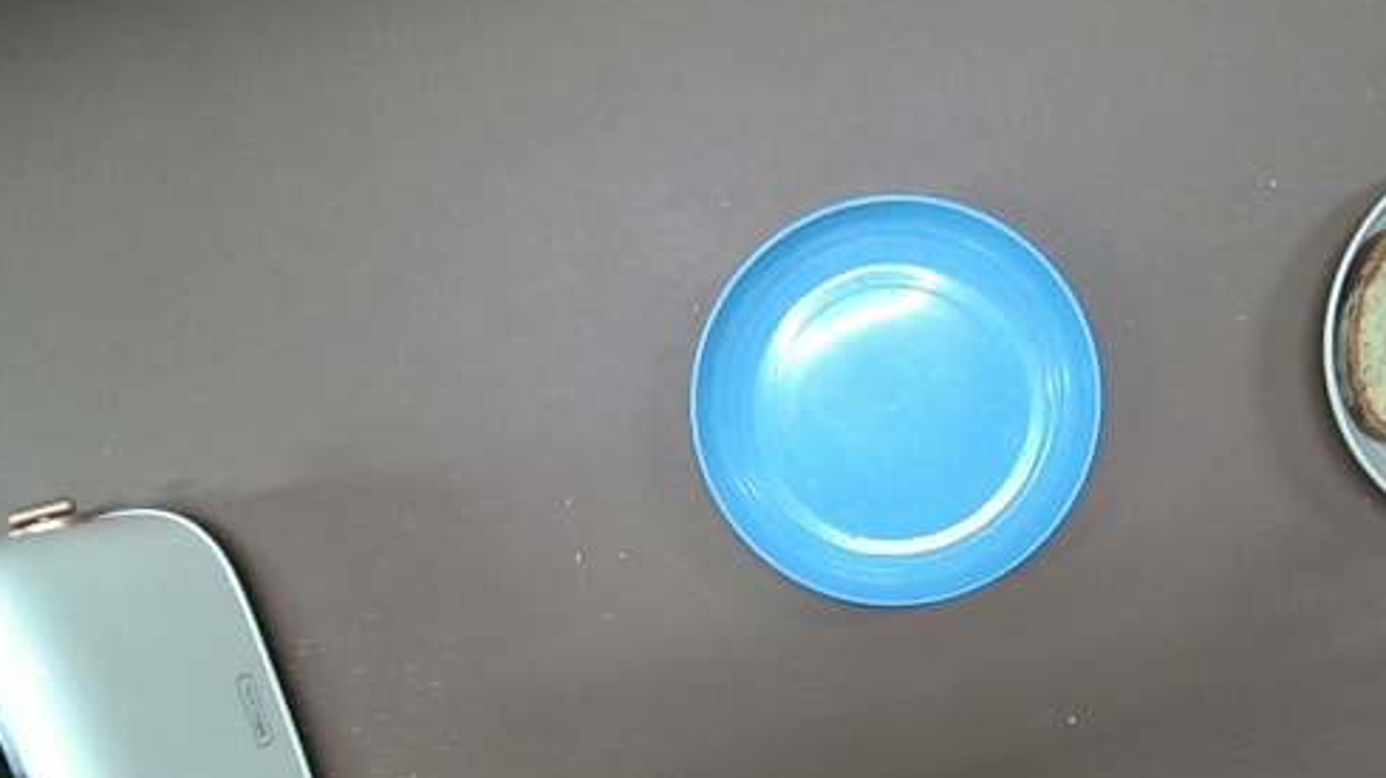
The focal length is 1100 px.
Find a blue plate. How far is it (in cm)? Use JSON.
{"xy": [898, 374], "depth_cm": 54.9}
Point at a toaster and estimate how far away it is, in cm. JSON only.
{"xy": [66, 677], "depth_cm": 43.6}
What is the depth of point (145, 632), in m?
0.487
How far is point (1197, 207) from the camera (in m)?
0.541
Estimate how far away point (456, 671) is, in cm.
58.4
